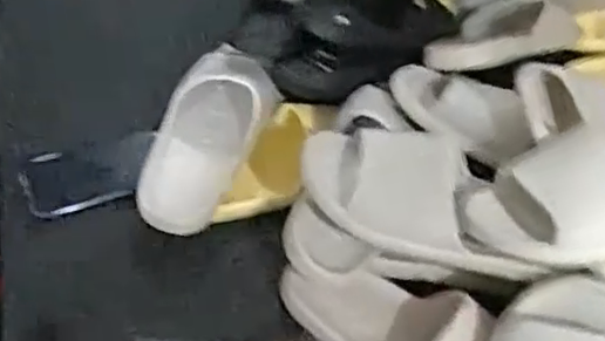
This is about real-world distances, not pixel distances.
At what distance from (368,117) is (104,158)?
29.4 centimetres

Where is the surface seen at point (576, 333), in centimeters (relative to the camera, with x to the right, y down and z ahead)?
(21.8, 13.1, 63.9)

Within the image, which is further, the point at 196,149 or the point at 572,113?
the point at 196,149

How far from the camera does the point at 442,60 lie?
33.18 inches

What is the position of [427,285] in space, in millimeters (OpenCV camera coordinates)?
(121, 113, 763)

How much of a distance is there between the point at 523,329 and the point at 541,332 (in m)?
0.013

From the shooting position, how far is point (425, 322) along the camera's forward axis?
72.2 centimetres

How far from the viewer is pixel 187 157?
785 mm

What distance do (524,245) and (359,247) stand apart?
0.478 feet

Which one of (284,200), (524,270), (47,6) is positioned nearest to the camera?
(524,270)

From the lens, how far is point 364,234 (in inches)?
27.90

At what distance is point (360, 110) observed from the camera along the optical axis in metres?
0.768

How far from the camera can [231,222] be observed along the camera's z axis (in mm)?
786

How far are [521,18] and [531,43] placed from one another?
0.079 m

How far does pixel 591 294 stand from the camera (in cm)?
67.2

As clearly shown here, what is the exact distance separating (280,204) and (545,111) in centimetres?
27.2

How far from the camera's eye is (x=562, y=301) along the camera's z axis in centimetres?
67.4

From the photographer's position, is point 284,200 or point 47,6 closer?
point 284,200

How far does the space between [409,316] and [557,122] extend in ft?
0.749

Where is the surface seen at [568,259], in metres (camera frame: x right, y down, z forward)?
(0.220, 0.074, 0.663)

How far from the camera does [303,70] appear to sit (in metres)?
0.836

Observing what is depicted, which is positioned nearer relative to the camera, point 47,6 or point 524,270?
point 524,270

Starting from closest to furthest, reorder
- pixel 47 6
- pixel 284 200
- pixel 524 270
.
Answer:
pixel 524 270
pixel 284 200
pixel 47 6
